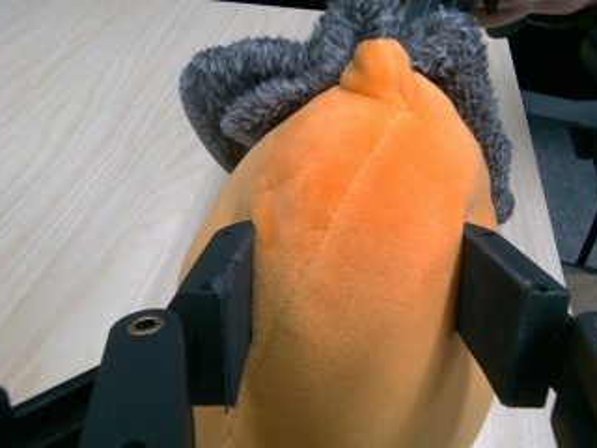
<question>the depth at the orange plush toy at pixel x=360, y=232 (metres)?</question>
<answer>0.081</answer>
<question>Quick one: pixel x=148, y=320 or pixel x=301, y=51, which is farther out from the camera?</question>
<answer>pixel x=301, y=51</answer>
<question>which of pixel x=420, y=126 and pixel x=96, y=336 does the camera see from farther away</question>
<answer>pixel x=96, y=336</answer>
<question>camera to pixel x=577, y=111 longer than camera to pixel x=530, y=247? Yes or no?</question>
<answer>yes</answer>
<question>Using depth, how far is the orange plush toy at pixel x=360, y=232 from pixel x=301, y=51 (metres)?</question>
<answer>0.089</answer>
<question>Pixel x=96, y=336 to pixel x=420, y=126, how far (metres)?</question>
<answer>0.190</answer>
